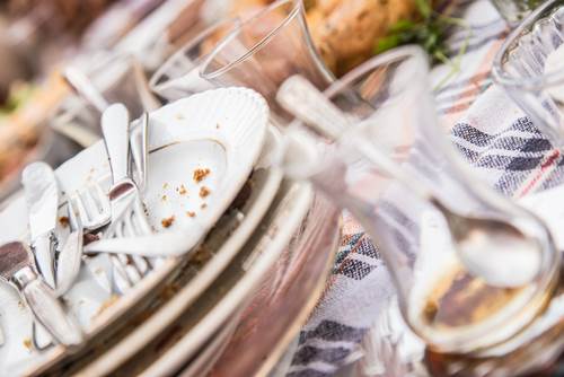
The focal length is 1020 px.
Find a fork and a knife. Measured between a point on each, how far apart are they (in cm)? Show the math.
Fork: at (123, 196), depth ≈ 59.3 cm
Knife: at (42, 216), depth ≈ 62.4 cm
Gap across the image ≈ 5.6 cm
Depth gap = 62.4 − 59.3 = 3.1 cm
Total distance = √(gap across the image² + depth gap²) = √(5.6² + 3.1²) = 6.4 cm
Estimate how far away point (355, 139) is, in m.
0.479
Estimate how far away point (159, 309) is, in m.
0.514
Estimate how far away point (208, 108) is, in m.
0.614
